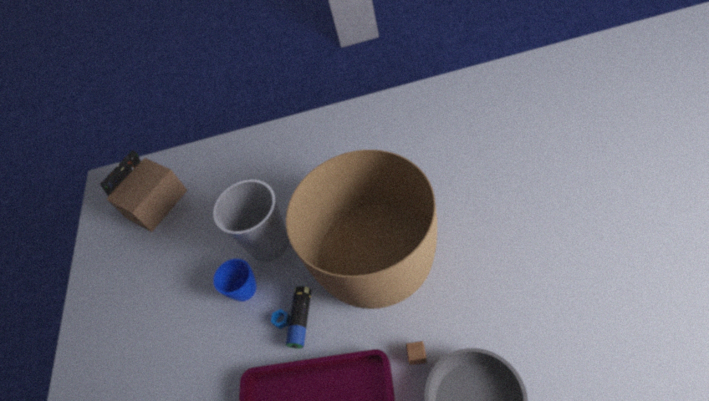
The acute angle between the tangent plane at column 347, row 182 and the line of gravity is 4 deg.
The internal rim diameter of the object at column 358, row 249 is 6.4 inches.
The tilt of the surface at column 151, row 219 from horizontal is 90 deg.
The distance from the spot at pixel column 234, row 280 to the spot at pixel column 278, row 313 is 3.2 inches.
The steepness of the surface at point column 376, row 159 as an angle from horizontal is 89 deg.
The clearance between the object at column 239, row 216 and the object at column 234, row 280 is 0.5 inches.
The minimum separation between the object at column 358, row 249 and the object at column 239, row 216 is 0.9 inches.
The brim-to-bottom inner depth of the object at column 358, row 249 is 4.0 inches.
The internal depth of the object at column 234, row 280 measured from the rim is 1.4 inches.
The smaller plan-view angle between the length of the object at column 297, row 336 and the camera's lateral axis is 85 deg.
